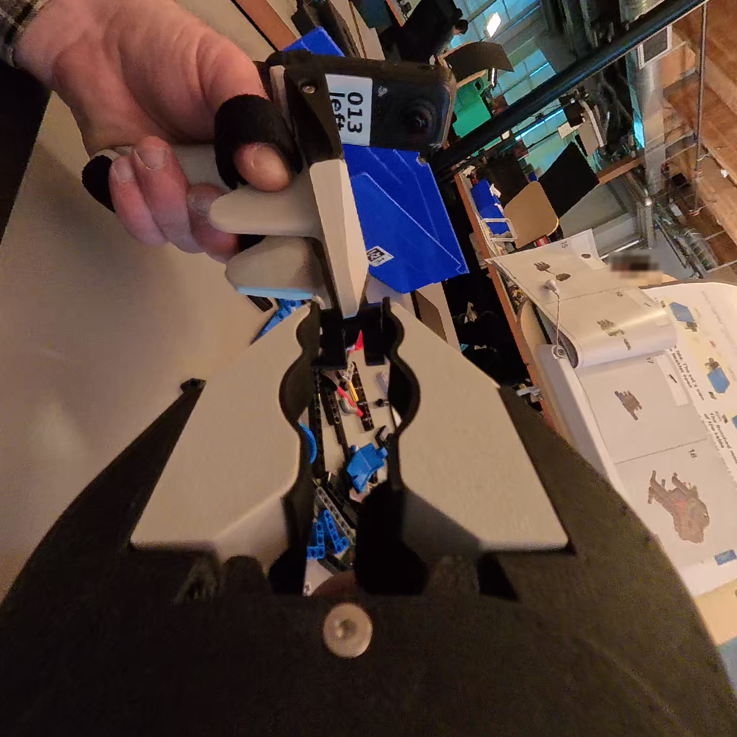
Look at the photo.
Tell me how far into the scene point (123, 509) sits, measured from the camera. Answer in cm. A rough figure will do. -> about 7 centimeters
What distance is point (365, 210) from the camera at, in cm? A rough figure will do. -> about 41 centimeters
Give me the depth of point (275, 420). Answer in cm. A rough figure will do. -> about 8 centimeters
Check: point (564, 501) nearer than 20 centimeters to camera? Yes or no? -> yes
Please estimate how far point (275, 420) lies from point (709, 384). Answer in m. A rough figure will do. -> about 0.52 meters
